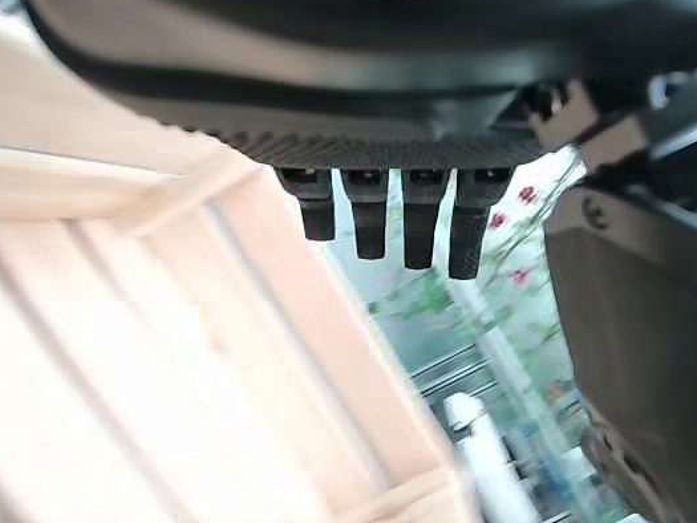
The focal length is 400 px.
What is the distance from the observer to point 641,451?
7.4 cm

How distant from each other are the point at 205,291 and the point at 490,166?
1.148 ft

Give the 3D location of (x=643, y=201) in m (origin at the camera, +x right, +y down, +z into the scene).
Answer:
(0.046, -0.010, 0.059)

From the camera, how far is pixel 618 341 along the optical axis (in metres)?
0.07

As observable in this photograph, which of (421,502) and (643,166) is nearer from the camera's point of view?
(643,166)

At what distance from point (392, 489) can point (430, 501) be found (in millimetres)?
43

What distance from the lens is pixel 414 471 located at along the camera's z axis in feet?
1.24

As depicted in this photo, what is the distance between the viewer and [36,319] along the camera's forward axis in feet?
0.79

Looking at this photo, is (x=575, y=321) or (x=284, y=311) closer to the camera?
(x=575, y=321)

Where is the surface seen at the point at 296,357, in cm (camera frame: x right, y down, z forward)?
(-4.9, 9.2, 38.2)

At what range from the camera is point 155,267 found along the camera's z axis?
36.8cm

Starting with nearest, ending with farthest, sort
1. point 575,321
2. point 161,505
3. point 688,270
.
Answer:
point 688,270, point 575,321, point 161,505

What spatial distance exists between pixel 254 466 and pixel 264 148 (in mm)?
321

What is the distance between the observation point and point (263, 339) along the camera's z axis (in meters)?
0.38

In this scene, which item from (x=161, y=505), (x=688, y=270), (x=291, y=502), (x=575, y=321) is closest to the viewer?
(x=688, y=270)

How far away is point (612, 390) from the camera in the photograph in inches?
3.02

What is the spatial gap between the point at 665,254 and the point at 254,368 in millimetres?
369

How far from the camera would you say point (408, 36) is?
0.05 meters

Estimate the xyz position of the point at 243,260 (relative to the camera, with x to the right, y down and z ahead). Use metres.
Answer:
(-0.096, 0.000, 0.383)

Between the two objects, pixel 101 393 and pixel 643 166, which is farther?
pixel 101 393

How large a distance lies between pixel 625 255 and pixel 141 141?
27.0cm

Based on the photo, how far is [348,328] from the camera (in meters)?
0.38

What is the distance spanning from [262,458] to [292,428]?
0.155ft
